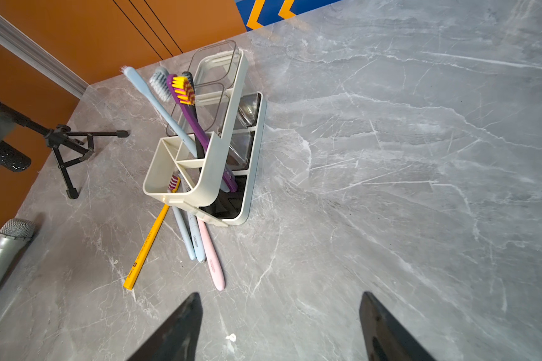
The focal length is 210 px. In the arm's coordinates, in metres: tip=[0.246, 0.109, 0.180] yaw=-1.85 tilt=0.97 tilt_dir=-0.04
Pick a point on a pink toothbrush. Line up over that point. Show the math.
Pink toothbrush: pixel (214, 264)
Where the gripper would land: (329, 300)
Gap right in the picture ≈ -0.152 m
Gap up in the picture ≈ 0.040 m
Picture right, in the arm's axes = (cos(yaw), sin(yaw)) = (cos(-1.85), sin(-1.85)) = (-0.276, -0.961)
Picture up, in the arm's axes = (-sin(yaw), cos(yaw)) = (0.961, -0.276)
Move = gap right * picture right + gap up * picture up = -0.152 * (-0.276, -0.961) + 0.040 * (0.961, -0.276) = (0.080, 0.135) m
Goal = tip + move = (0.246, 0.109) + (0.080, 0.135) = (0.326, 0.244) m
Distance to move = sqrt(0.080^2 + 0.135^2) = 0.157 m
Lined up before moving (within 0.02 m)? 0.157 >= 0.02, so no
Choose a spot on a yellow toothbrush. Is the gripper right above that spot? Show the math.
Yellow toothbrush: pixel (145, 250)
Where the gripper would land: (329, 300)
Gap right in the picture ≈ -0.287 m
Gap up in the picture ≈ 0.062 m
Picture right, in the arm's axes = (cos(yaw), sin(yaw)) = (cos(-1.85), sin(-1.85)) = (-0.276, -0.961)
Picture up, in the arm's axes = (-sin(yaw), cos(yaw)) = (0.961, -0.276)
Move = gap right * picture right + gap up * picture up = -0.287 * (-0.276, -0.961) + 0.062 * (0.961, -0.276) = (0.139, 0.259) m
Goal = tip + move = (0.246, 0.109) + (0.139, 0.259) = (0.385, 0.368) m
Distance to move = sqrt(0.139^2 + 0.259^2) = 0.294 m
Lined up (within 0.02 m)? 0.294 >= 0.02, so no
